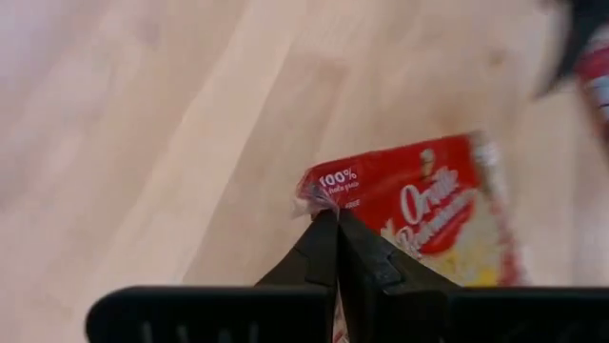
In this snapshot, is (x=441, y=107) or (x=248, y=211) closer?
(x=248, y=211)

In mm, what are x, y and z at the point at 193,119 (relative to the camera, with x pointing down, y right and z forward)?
(-38, -78, 212)

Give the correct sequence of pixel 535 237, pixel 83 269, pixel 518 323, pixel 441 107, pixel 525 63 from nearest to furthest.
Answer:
pixel 518 323
pixel 83 269
pixel 535 237
pixel 441 107
pixel 525 63

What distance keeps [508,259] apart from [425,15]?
0.697ft

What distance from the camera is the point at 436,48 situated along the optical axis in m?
0.261

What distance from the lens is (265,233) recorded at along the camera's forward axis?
190 mm

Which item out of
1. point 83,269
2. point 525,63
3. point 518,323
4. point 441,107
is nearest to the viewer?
point 518,323

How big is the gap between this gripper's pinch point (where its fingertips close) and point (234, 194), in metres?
0.104

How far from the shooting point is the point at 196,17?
24.4 centimetres

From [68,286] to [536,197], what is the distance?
0.305 meters

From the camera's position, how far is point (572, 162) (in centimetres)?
23.5

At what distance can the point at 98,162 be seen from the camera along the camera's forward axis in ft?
0.637

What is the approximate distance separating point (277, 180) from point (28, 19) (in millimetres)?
222

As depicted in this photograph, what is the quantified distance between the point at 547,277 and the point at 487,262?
0.141 ft

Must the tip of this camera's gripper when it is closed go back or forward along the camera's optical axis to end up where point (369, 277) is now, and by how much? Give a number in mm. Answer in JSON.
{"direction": "back", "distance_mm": 43}

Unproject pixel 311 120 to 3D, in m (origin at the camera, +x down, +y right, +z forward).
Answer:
(-0.039, 0.003, 0.222)

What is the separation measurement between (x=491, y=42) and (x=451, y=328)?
0.307 m

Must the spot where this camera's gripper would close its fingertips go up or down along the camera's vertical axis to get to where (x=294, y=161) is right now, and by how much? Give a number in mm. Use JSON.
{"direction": "up", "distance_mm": 28}

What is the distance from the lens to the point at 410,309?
0.048m

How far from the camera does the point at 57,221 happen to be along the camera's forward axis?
179 mm

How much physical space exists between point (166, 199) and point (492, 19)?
1.037ft

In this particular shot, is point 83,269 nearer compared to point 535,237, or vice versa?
point 83,269

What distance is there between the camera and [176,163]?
20.0 centimetres

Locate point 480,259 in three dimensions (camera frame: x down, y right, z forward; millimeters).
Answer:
(55, 111, 197)

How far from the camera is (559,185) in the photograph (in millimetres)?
227

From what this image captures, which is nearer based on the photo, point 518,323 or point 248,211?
point 518,323

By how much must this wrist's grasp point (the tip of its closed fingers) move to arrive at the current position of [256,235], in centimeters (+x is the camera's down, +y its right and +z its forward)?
(1.8, -4.1, 8.0)
